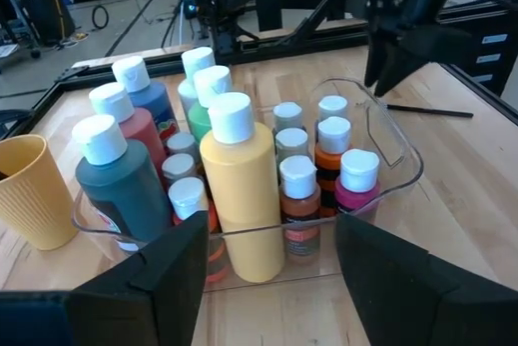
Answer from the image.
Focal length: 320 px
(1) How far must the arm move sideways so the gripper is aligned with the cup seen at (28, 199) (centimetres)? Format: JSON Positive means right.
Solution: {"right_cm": -21.4}
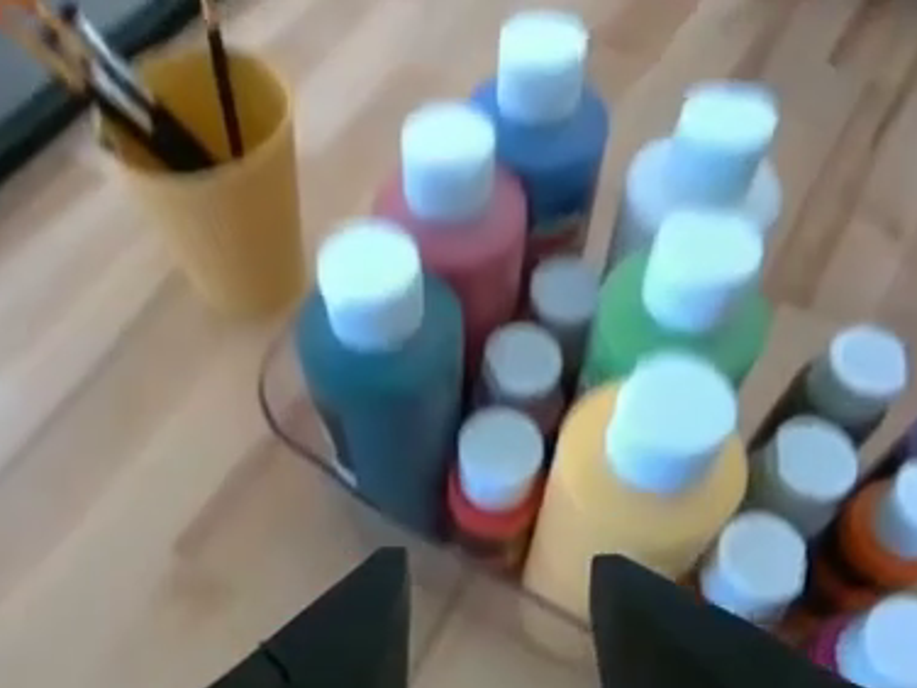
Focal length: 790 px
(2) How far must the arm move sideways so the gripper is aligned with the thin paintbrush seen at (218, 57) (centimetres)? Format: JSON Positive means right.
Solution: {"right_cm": -9.9}
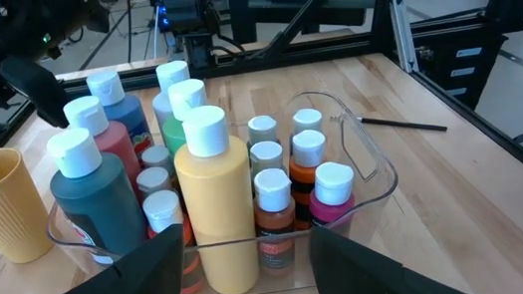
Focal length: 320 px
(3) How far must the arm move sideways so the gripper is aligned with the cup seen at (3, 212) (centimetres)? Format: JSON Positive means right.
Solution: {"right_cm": -21.4}
